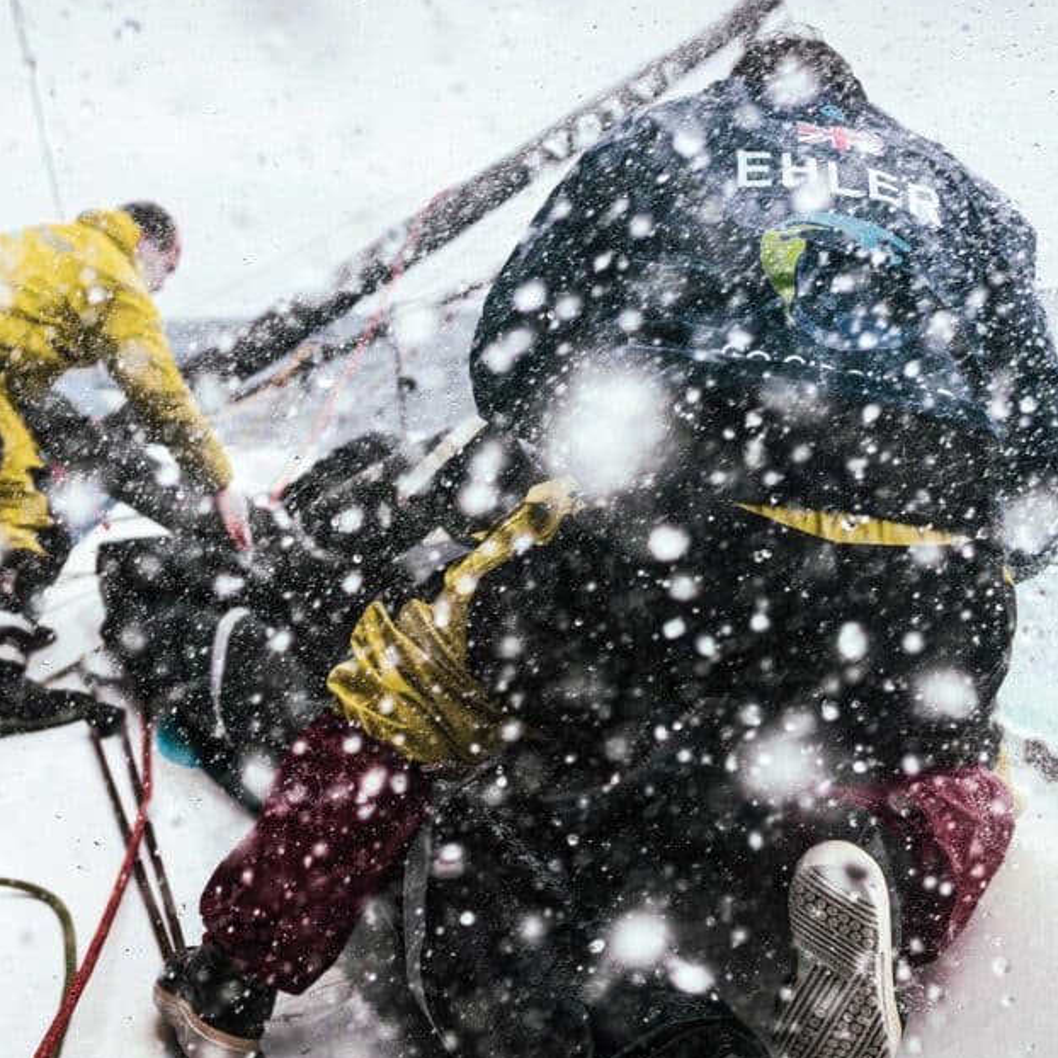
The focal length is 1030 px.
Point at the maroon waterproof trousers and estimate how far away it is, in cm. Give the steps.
Location: (386, 803)
Endpoints: (213, 873), (1007, 839)
Span in pixels = sqrt((1007 - 213)^2 + (873 - 839)^2) = 795 px
Real span ≈ 94.8 cm
Distance from the camera = focal length * real span / span in pixels = 1030 * 94.8 / 795 = 122.8 cm
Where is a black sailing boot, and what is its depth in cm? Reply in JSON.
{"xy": [5, 671], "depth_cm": 211.8}
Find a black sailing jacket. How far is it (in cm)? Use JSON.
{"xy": [800, 308], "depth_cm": 106.3}
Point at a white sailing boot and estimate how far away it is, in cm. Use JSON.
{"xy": [839, 970], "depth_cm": 112.1}
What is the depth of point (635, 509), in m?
1.148
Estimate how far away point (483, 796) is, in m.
1.280
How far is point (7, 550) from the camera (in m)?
2.221
